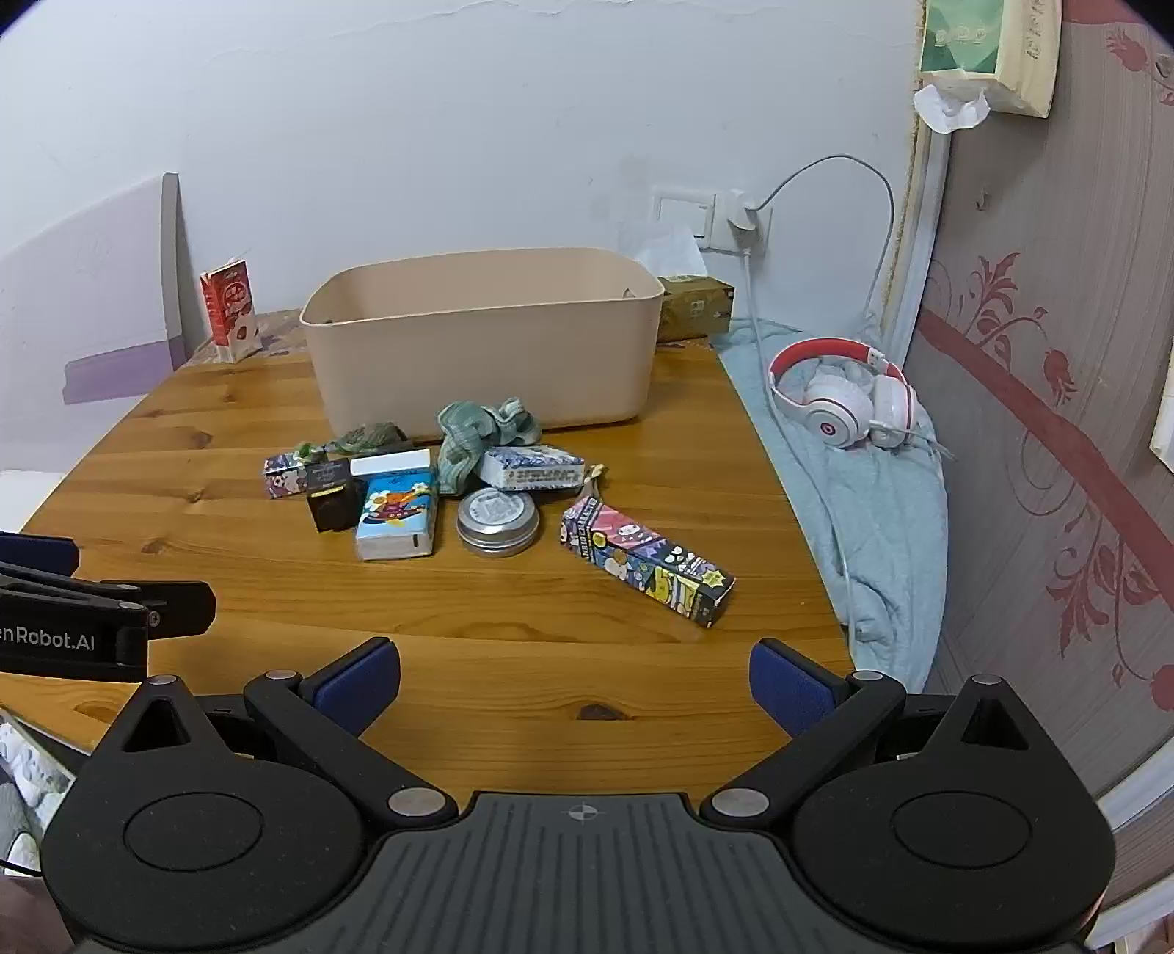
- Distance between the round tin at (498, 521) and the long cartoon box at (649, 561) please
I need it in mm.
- Straight line: 95 mm.
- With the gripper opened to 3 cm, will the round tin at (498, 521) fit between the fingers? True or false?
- False.
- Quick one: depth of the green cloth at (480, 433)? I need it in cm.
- It's 36.3 cm away.
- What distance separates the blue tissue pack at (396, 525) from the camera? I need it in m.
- Somewhere near 0.325 m.
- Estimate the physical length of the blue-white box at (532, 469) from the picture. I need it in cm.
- About 7.4 cm.
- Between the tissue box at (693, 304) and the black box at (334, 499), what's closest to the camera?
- The black box, I think.
